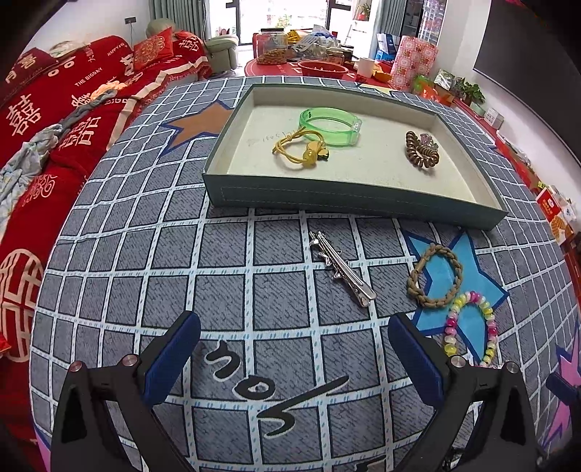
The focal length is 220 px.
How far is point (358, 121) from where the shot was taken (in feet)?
0.735

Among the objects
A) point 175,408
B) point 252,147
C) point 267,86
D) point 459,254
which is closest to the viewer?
point 175,408

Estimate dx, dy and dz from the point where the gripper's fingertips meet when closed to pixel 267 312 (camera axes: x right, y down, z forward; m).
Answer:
(-0.015, 0.004, 0.000)

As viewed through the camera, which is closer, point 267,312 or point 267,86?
point 267,312

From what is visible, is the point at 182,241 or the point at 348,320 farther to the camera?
the point at 182,241

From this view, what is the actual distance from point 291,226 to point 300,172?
0.059 meters

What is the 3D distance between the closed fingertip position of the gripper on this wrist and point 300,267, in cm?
2.8

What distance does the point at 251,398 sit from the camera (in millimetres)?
104

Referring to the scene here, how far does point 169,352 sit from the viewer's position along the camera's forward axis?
0.074 meters

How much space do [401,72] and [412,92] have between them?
10.73 inches

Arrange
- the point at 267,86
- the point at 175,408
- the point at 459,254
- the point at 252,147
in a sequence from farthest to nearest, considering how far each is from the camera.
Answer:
the point at 267,86 > the point at 252,147 > the point at 459,254 > the point at 175,408

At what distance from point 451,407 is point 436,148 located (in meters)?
0.295

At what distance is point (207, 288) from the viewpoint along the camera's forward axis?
0.136 meters

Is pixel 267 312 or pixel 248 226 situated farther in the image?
pixel 248 226

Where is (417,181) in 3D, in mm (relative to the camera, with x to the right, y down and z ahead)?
(128, -69, 199)

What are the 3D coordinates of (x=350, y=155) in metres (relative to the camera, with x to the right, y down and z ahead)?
(0.059, -0.095, 0.210)

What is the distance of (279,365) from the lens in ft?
0.377

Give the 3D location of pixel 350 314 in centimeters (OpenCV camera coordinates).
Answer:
(3.6, 4.1, 13.2)

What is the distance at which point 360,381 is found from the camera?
0.362 ft

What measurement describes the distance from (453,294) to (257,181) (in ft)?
0.542

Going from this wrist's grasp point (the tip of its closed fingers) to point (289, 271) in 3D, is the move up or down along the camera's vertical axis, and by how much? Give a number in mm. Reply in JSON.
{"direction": "up", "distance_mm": 20}

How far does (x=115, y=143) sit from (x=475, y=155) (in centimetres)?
59.0

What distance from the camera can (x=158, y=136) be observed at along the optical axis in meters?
0.236

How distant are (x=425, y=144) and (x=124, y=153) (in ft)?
1.314

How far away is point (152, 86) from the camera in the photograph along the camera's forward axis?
81.8cm

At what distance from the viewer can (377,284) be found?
14.3 cm

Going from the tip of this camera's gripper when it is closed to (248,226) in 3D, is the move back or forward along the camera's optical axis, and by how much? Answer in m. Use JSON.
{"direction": "forward", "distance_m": 0.032}
